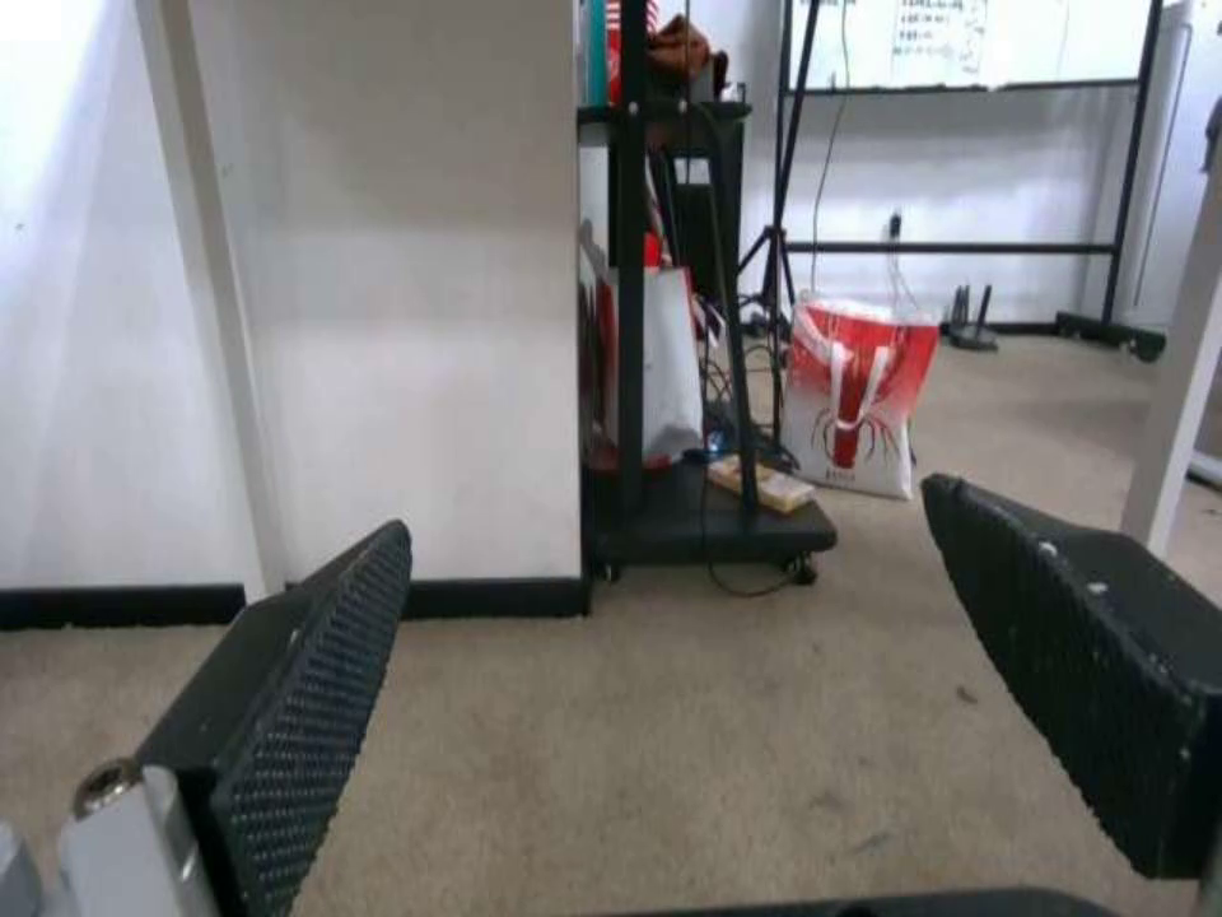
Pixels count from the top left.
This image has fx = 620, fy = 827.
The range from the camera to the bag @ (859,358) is 127.0cm.
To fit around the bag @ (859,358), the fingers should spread 25.0cm.
